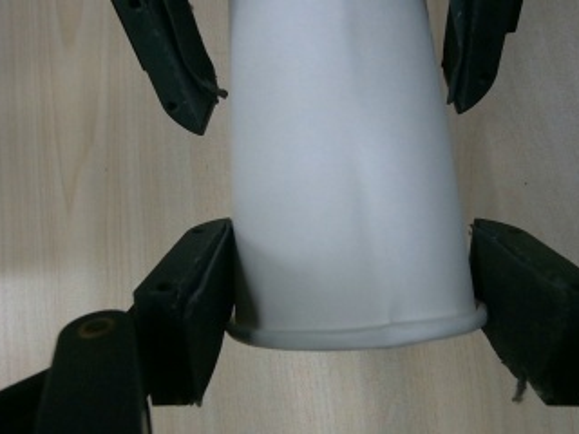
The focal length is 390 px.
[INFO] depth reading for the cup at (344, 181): 2.8 inches
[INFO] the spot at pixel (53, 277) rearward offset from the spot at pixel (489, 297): 4.7 inches
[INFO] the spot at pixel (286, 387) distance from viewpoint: 6.4 inches
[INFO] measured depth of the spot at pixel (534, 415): 5.2 inches
